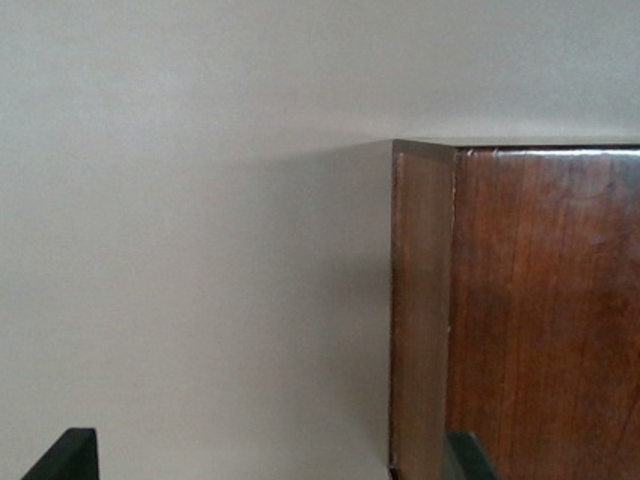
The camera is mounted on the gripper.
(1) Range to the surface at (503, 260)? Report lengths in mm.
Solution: about 365 mm
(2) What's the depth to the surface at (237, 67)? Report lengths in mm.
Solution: about 541 mm
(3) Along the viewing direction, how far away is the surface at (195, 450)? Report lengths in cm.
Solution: about 60.9 cm
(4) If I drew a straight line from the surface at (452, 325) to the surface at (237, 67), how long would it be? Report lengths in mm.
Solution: about 316 mm
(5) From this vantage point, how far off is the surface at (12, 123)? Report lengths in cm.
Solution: about 54.0 cm
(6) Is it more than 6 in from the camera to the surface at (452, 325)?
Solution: yes
